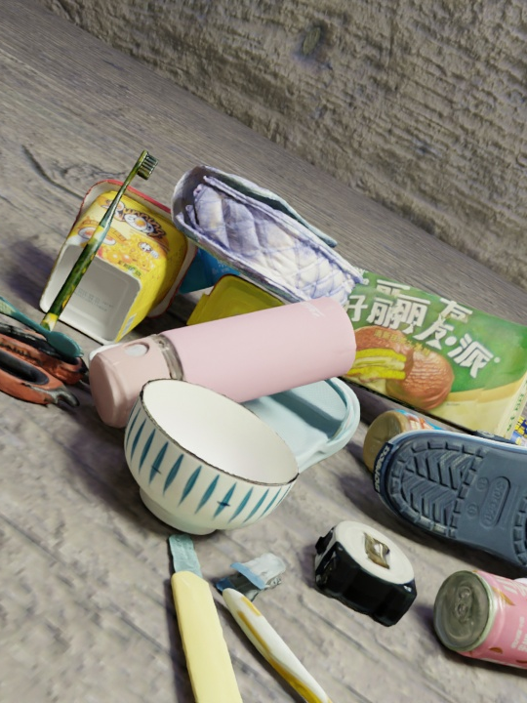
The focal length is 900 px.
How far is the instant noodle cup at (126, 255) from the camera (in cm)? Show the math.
Edges: (153, 199), (85, 335)
Actual size across the line of sight ≈ 13.6 cm
Size in the image = sqrt((153 - 85)^2 + (335 - 199)^2) = 152 px
Depth = focal length * actual size / size in the image = 900 * 13.6 / 152 = 80.5 cm
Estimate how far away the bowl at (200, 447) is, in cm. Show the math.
Edges: (124, 458), (295, 458)
Actual size across the line of sight ≈ 11.2 cm
Size in the image = 295 - 124 = 171 px
Depth = focal length * actual size / size in the image = 900 * 11.2 / 171 = 58.9 cm
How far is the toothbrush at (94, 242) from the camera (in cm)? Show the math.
Edges: (151, 155), (44, 325)
Actual size across the line of sight ≈ 16.3 cm
Size in the image = sqrt((151 - 44)^2 + (325 - 155)^2) = 201 px
Depth = focal length * actual size / size in the image = 900 * 16.3 / 201 = 73.0 cm
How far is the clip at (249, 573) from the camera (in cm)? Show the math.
Edges: (219, 593), (279, 557)
Actual size across the line of sight ≈ 4.4 cm
Size in the image = sqrt((279 - 219)^2 + (593 - 557)^2) = 70 px
Depth = focal length * actual size / size in the image = 900 * 4.4 / 70 = 56.6 cm
